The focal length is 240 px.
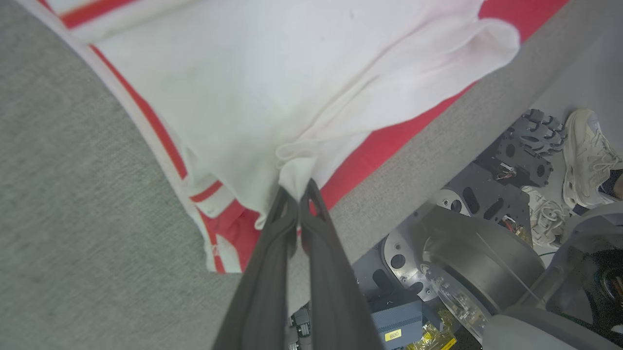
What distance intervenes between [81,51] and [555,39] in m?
0.262

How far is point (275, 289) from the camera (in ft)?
0.201

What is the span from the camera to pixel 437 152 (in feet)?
0.482

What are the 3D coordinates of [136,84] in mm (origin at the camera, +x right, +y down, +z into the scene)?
(-63, -30, 82)

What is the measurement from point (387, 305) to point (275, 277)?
412 millimetres

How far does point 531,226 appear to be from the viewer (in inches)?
20.07

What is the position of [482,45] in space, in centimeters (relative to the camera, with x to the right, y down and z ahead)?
(9.4, -6.7, 12.8)

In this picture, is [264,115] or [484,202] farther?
[484,202]

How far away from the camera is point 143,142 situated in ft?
0.304

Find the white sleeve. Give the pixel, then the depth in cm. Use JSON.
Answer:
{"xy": [272, 97], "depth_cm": 9.9}

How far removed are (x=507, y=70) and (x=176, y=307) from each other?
23.6cm

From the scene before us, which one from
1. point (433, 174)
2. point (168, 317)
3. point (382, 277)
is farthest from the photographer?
point (382, 277)

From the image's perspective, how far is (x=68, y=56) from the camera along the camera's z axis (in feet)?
0.261

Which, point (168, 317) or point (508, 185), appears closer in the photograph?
point (168, 317)

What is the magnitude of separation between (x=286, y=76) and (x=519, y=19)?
0.152 m

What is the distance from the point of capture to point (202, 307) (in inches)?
4.68

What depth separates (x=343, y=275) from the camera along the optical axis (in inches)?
2.44

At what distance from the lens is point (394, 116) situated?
0.119 m
